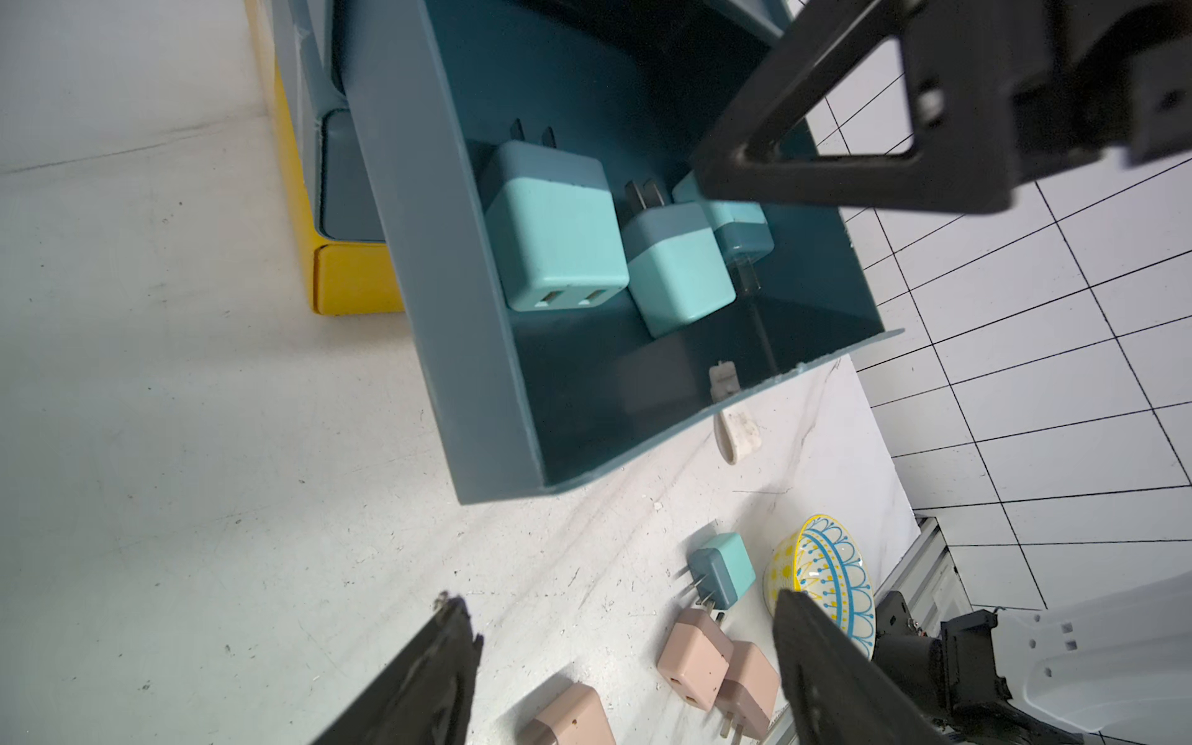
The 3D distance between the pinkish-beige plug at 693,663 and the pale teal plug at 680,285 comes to 26 cm.
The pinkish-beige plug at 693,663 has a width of 5 cm.
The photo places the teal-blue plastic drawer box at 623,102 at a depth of 20 cm.
